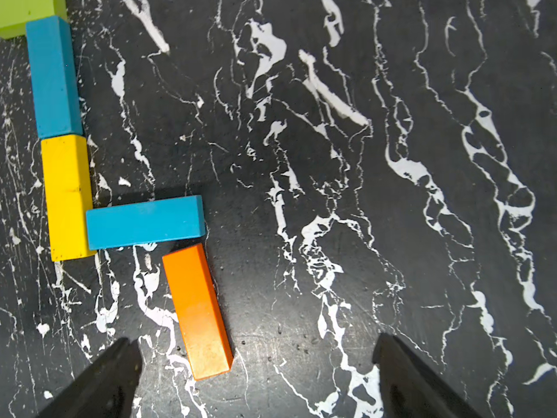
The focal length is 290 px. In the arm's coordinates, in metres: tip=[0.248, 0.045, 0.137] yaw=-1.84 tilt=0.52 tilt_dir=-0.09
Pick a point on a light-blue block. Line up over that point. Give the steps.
Light-blue block: at (163, 220)
Going straight down, the gripper lands at: (278, 266)
Gap right in the picture: about -0.086 m
Gap up in the picture: about 0.033 m
Picture right, in the arm's axes = (cos(yaw), sin(yaw)) = (cos(-1.84), sin(-1.84)) = (-0.266, -0.964)
Picture up, in the arm's axes = (-sin(yaw), cos(yaw)) = (0.964, -0.266)
Move = gap right * picture right + gap up * picture up = -0.086 * (-0.266, -0.964) + 0.033 * (0.964, -0.266) = (0.055, 0.074) m
Goal = tip + move = (0.248, 0.045) + (0.055, 0.074) = (0.303, 0.119) m
Distance to move = sqrt(0.055^2 + 0.074^2) = 0.092 m
Lined up to begin with (within 0.02 m)? 0.092 >= 0.02, so no
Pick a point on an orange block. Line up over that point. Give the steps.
Orange block: at (195, 302)
Going straight down, the gripper lands at: (278, 266)
Gap right in the picture: about -0.061 m
Gap up in the picture: about -0.024 m
Picture right, in the arm's axes = (cos(yaw), sin(yaw)) = (cos(-1.84), sin(-1.84)) = (-0.266, -0.964)
Picture up, in the arm's axes = (-sin(yaw), cos(yaw)) = (0.964, -0.266)
Move = gap right * picture right + gap up * picture up = -0.061 * (-0.266, -0.964) + (-0.024) * (0.964, -0.266) = (-0.007, 0.065) m
Goal = tip + move = (0.248, 0.045) + (-0.007, 0.065) = (0.241, 0.110) m
Distance to move = sqrt((-0.007)^2 + 0.065^2) = 0.065 m
Lined up to begin with (within 0.02 m)? 0.065 >= 0.02, so no
